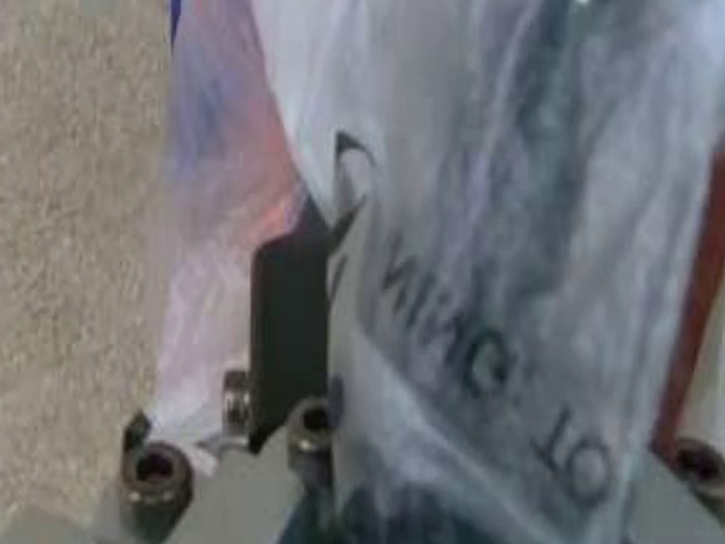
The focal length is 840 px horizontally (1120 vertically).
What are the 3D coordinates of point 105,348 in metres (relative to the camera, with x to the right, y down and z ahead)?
(-0.124, 0.027, 0.393)

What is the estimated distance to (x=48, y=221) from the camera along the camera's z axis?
0.38 meters

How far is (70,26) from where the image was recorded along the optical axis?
1.238ft

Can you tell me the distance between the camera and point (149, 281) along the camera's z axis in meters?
0.40

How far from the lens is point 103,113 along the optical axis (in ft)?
1.26

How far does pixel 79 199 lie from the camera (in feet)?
1.26

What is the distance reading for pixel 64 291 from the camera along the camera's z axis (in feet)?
1.26

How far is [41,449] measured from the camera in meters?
0.39

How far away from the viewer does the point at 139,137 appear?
39.1 centimetres

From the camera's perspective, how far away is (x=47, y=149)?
37.8 cm
